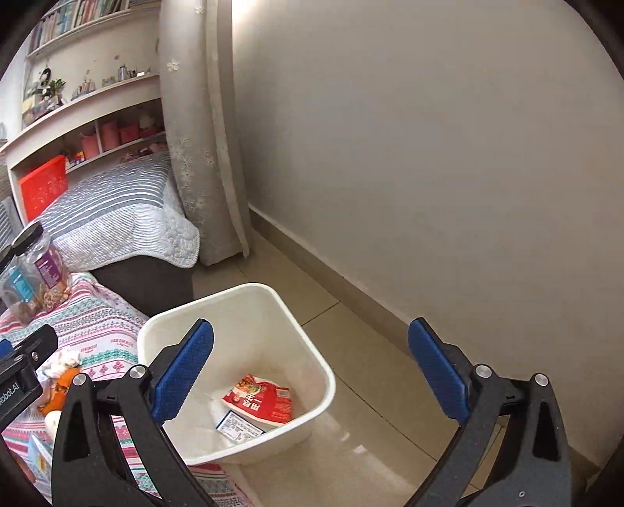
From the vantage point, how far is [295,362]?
334 millimetres

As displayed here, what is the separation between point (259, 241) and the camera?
91.8cm

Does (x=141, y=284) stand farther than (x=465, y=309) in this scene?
Yes

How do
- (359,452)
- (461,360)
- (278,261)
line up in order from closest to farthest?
(461,360)
(359,452)
(278,261)

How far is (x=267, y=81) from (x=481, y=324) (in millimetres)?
832

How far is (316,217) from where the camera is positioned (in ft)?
2.160

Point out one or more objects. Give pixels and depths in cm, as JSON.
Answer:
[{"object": "white bin", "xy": [253, 335], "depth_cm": 40.1}, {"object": "red wrapper", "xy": [259, 402], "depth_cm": 40.5}]

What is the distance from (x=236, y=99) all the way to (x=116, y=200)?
62.0cm

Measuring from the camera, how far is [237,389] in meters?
0.418

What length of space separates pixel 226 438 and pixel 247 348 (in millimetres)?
202

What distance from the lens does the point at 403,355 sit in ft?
1.740

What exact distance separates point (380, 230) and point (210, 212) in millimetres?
476

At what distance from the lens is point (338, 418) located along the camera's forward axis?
0.412 meters

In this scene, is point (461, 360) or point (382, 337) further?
point (382, 337)

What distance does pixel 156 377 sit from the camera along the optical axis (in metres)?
0.062

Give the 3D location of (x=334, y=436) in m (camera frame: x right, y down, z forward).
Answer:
(0.044, 0.364, 0.381)

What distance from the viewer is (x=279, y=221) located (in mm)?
831

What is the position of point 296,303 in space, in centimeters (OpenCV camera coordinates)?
(-4.6, 13.8, 67.3)
